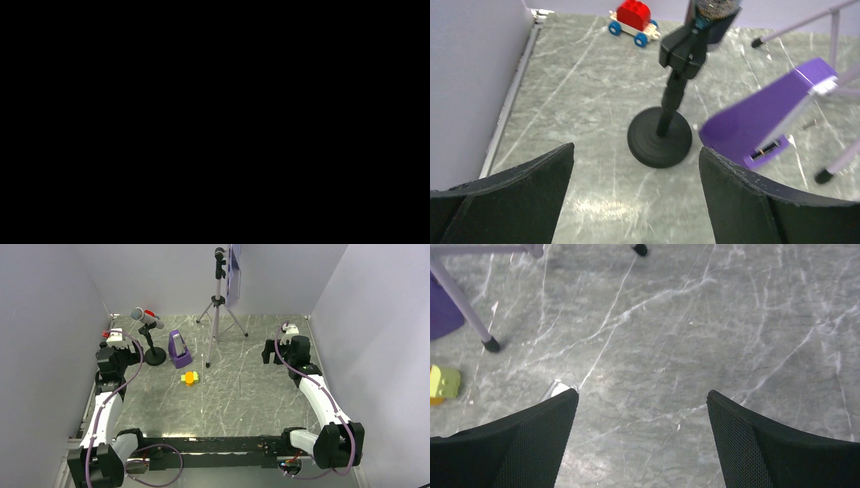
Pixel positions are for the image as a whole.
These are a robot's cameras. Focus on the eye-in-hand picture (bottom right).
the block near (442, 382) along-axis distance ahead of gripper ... 11.0cm
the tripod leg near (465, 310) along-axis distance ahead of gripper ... 17.0cm
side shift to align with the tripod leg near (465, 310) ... 24.9cm left
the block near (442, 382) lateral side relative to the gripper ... left
